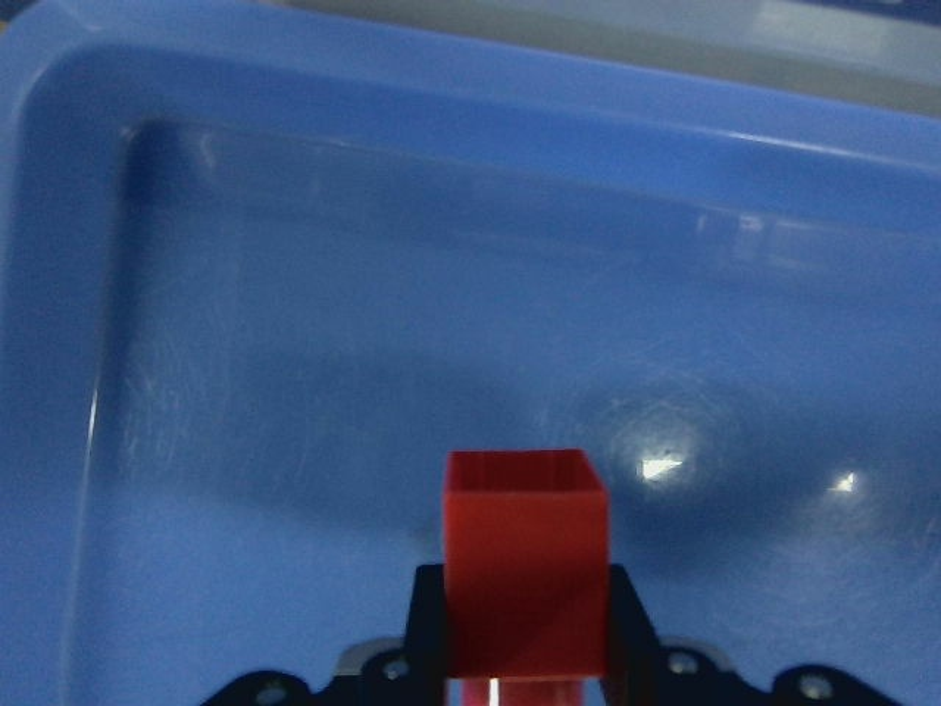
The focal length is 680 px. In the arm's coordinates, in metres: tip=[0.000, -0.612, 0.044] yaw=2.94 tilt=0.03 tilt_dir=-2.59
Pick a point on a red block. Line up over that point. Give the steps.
Red block: pixel (527, 559)
Going straight down, the gripper lands at: (526, 599)
Gap right in the image ≈ -0.002 m
Gap up in the image ≈ 0.018 m
Image right, in the arm's axes = (cos(yaw), sin(yaw)) = (cos(2.94), sin(2.94)) = (-0.980, 0.200)
Image up, in the arm's axes = (-sin(yaw), cos(yaw)) = (-0.200, -0.980)
Move = gap right × image right + gap up × image up = -0.002 × (-0.980, 0.200) + 0.018 × (-0.200, -0.980) = (-0.002, -0.018) m
Target = tip + move = (0.000, -0.612) + (-0.002, -0.018) = (-0.002, -0.630) m
Length of the move = √((-0.002)² + (-0.018)²) = 0.018 m
Lined up already (within 0.02 m)? 0.018 < 0.02, so yes
